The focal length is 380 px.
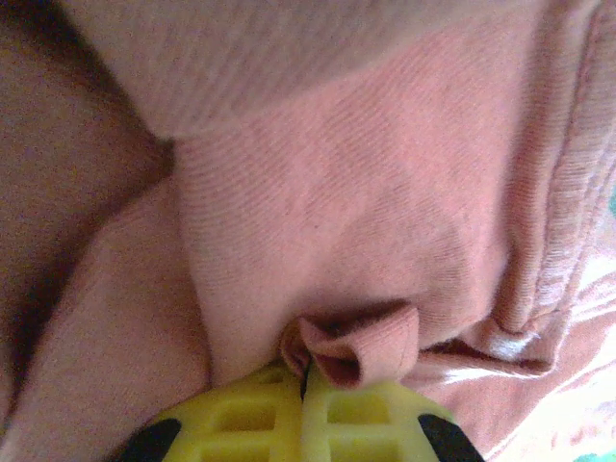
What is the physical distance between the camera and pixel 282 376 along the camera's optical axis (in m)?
0.08

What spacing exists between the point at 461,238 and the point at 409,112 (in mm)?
25

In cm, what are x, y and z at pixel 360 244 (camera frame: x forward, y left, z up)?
(5.9, -0.9, -0.2)

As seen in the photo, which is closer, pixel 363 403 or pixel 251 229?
pixel 251 229

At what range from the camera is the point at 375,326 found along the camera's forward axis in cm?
6.3

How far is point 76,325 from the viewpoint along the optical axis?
5.2 centimetres

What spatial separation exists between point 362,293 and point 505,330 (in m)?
0.04

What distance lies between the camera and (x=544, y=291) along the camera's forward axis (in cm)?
7.9

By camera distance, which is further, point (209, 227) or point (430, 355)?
point (430, 355)

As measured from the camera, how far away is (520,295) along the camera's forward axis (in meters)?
0.08

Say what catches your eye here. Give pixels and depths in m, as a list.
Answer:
- pink cloth (366, 346): 0.061 m

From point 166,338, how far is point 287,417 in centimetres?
2.4

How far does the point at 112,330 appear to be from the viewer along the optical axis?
0.183 feet

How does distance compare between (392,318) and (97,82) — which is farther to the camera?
(392,318)

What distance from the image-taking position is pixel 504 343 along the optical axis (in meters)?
0.09

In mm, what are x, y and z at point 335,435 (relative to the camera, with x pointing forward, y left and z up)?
(58, -5, -32)

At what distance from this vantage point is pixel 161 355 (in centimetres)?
6.3

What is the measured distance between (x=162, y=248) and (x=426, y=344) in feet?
0.18
